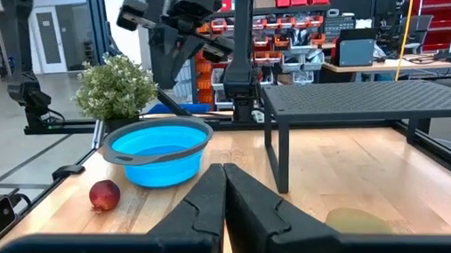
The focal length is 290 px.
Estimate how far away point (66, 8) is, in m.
4.52
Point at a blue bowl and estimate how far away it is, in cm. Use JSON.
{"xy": [157, 146], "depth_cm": 60.8}
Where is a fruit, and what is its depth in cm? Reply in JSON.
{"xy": [104, 192], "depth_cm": 44.3}
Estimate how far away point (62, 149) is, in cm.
299.7
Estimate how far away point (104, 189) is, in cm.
44.6
